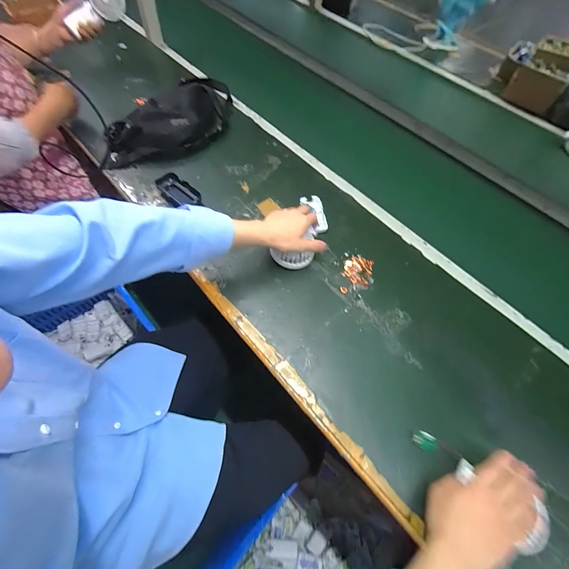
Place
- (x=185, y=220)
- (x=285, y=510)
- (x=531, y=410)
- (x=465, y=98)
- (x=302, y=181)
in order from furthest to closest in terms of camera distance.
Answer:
(x=465, y=98), (x=285, y=510), (x=302, y=181), (x=531, y=410), (x=185, y=220)

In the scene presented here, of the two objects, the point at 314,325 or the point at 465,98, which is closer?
the point at 314,325

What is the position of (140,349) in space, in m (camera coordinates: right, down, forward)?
(-0.290, 0.131, 0.594)

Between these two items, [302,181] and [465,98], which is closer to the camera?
[302,181]

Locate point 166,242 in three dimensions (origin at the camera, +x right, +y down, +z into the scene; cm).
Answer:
(-16.5, -5.9, 41.3)

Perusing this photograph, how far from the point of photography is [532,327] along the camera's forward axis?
0.559m

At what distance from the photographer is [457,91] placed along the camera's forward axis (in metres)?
1.055

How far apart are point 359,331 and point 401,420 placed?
201 mm

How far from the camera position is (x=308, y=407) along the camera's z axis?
47.4 cm

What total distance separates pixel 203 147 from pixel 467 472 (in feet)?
2.660

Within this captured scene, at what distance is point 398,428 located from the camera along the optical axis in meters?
0.564

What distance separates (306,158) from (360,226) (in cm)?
24.6

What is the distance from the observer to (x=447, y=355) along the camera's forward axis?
56.9cm

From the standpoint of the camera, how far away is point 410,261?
24.19 inches

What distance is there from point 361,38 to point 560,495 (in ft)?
4.937

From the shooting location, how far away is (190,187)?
64.9 centimetres

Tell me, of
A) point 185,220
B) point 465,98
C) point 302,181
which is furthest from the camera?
point 465,98

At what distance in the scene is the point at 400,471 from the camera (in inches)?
20.55

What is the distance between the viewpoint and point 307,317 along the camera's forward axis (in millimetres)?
545

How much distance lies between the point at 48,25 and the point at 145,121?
0.394 meters

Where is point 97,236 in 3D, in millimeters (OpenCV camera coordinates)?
(-221, -56, 347)

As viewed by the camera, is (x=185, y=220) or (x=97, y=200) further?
(x=185, y=220)

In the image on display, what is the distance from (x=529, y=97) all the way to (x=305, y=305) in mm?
1079
